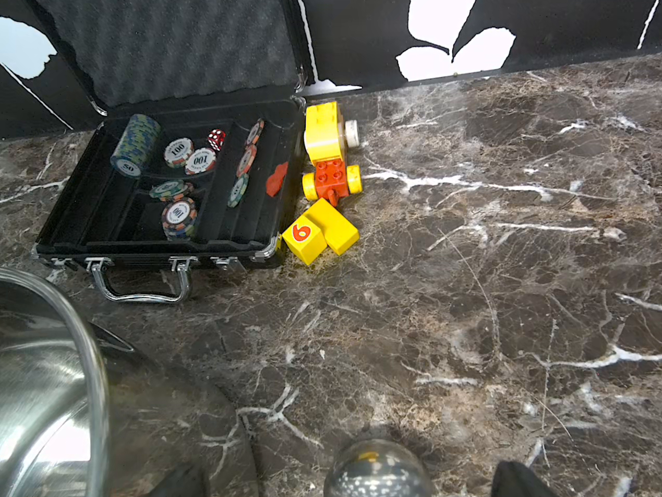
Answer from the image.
sideways move to the spoon at <378, 490>	2.0 centimetres to the right.
the spoon at <378, 490> offset from the fingertips along pointing direction	8.2 centimetres.
